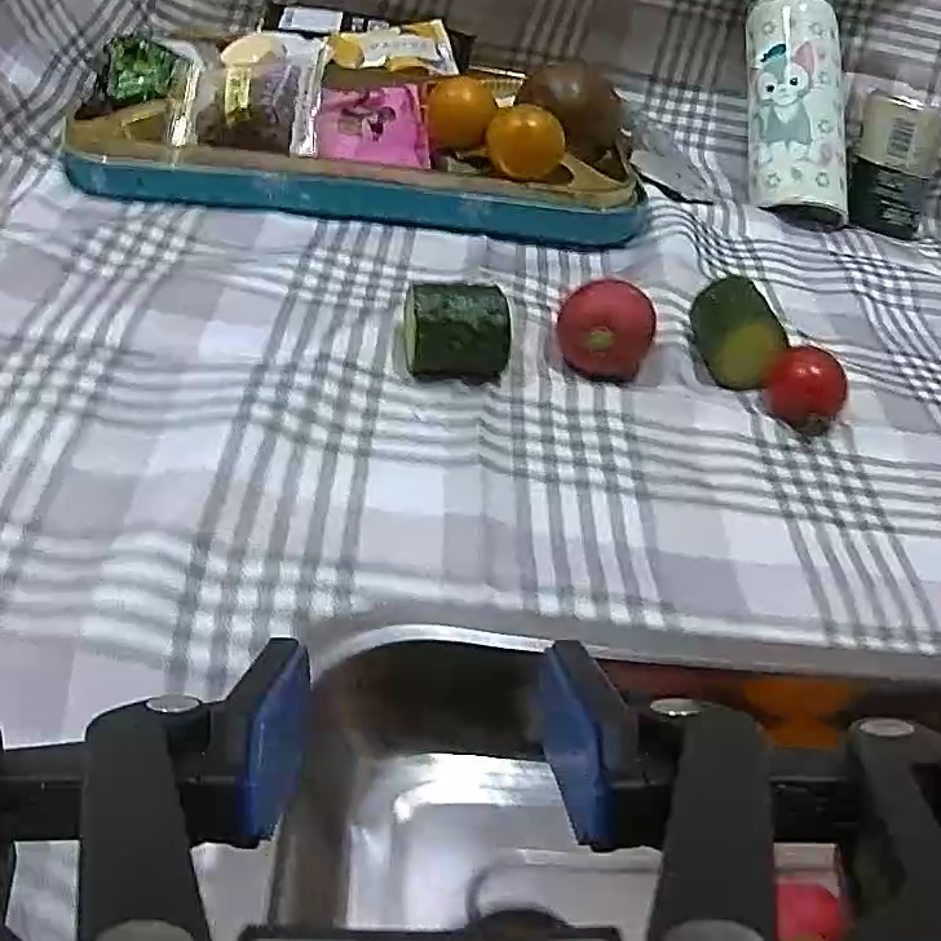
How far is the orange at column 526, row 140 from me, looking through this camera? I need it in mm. 447 mm
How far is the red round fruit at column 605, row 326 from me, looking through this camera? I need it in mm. 369 mm
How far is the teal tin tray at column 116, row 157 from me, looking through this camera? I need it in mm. 447 mm
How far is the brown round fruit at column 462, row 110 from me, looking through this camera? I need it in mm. 459 mm
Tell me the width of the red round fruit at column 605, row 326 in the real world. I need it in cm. 3.9 cm
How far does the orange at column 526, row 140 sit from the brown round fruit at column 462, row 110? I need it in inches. 1.5 in
